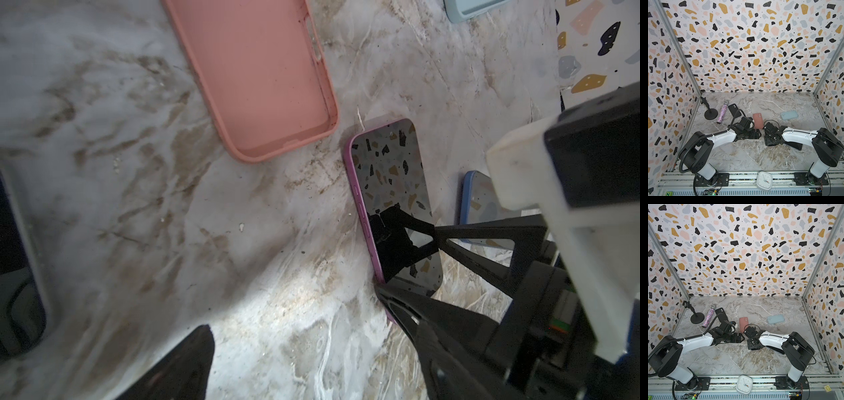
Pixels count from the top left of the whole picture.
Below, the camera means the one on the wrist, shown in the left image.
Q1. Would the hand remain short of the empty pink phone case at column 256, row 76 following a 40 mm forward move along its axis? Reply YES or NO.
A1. YES

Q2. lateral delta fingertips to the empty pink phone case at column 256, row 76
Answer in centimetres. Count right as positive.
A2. -3.2

